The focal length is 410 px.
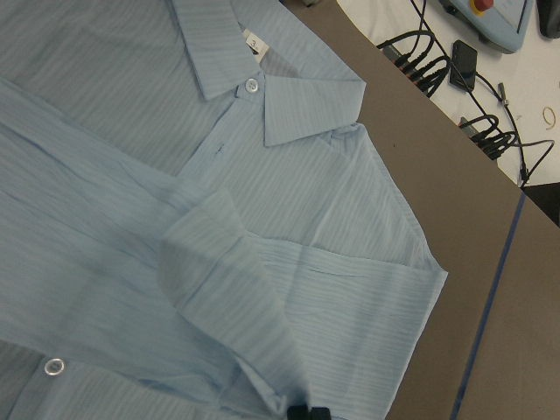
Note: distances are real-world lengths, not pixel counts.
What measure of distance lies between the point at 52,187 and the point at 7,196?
2.6 centimetres

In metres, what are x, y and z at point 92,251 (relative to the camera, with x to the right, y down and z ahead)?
(-0.129, 0.027, 0.280)

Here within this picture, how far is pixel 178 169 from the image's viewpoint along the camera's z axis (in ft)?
1.035

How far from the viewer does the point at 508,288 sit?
50.7cm

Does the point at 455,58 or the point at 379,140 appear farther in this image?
the point at 455,58

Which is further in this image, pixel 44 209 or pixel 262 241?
pixel 262 241

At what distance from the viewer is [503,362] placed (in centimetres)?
49.2

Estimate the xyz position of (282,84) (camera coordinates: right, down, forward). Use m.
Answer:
(0.002, -0.115, 0.366)

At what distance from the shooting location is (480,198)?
492 millimetres

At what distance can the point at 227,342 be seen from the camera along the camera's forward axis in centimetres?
22.9

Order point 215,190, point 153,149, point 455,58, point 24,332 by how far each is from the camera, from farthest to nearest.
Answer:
point 455,58 > point 215,190 > point 153,149 > point 24,332

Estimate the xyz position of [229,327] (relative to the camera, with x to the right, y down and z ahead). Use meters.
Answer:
(-0.029, 0.066, 0.233)

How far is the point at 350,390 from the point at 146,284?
206mm

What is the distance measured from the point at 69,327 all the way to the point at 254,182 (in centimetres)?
17.4

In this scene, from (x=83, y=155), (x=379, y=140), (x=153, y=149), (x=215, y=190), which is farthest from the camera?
(x=379, y=140)

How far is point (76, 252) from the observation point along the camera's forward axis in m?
0.275

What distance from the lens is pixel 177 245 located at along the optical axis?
0.888 ft

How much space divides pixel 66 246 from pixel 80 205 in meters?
0.029

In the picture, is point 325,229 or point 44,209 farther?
point 325,229

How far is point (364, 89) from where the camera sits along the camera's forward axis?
40.1cm

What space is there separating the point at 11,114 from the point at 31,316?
0.131 metres

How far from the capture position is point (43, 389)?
0.260 m

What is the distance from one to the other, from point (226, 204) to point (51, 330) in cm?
14.8
